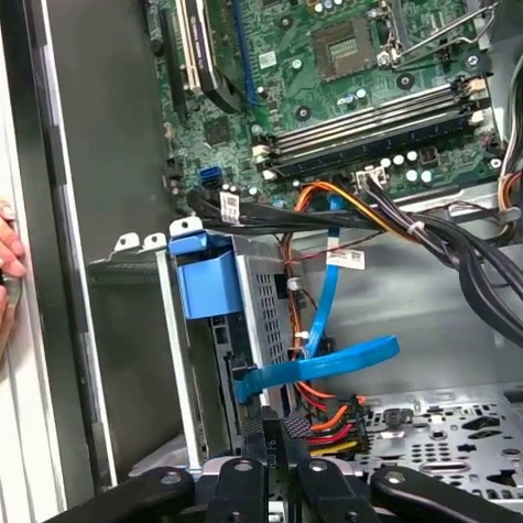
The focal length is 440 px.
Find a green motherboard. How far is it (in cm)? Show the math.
Location: (307, 65)
Endpoints: (162, 105), (486, 92)
Apparent size = √((486 - 162)² + (105 - 92)²) = 324 px
True size ≈ 25.1 cm
Distance from the camera = focal length × true size / apparent size = 440 × 25.1 / 324 = 34.1 cm
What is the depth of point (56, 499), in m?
0.44
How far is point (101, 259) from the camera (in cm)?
22.9
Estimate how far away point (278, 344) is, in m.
0.25
